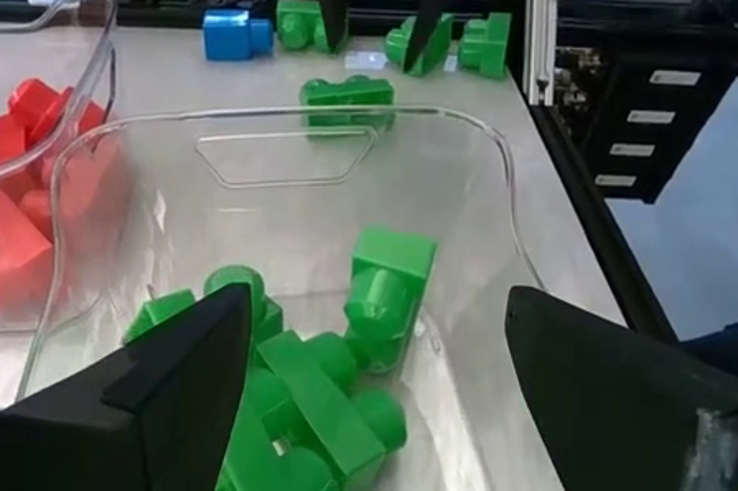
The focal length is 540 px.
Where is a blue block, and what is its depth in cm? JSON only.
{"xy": [238, 37], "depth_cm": 45.3}
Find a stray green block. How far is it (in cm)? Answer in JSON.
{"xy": [483, 42], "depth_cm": 44.7}
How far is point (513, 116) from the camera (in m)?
0.420
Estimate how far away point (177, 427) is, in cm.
7.2
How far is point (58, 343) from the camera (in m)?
0.264
